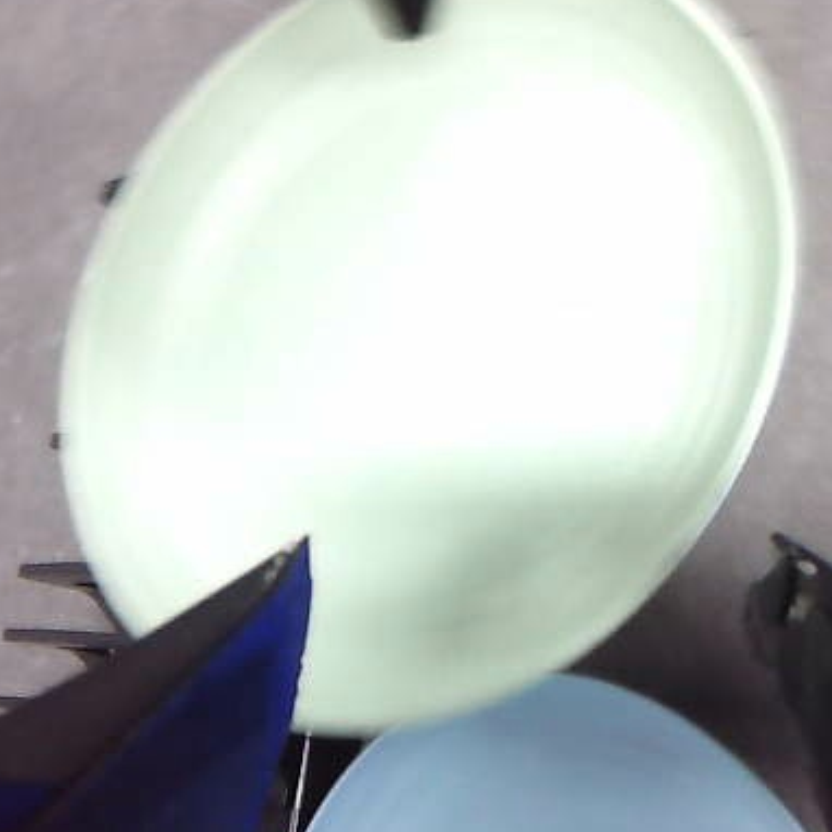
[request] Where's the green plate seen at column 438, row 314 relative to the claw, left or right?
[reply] left
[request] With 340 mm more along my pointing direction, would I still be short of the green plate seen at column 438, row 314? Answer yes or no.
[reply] no
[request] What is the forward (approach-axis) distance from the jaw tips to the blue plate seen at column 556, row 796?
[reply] I'd say 13.1 cm.
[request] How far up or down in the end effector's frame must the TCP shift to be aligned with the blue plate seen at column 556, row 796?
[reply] Go 16.3 cm down.
